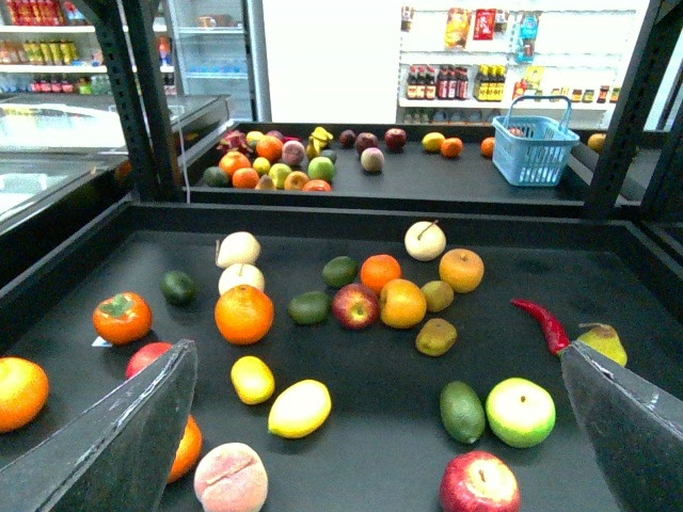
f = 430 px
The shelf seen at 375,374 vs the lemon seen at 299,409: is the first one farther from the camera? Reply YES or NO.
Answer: YES
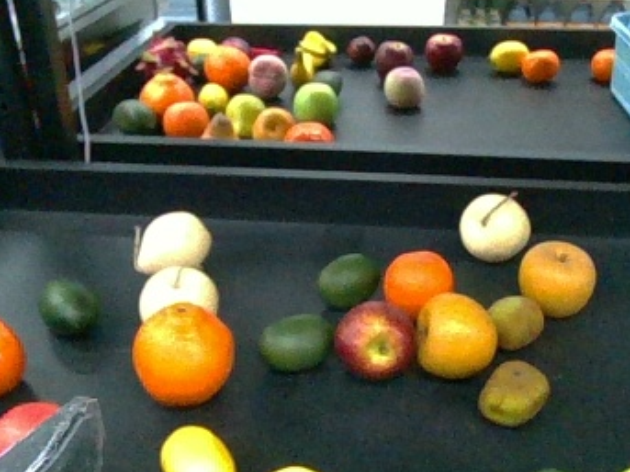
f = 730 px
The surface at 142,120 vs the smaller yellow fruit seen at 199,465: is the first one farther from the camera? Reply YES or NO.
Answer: YES
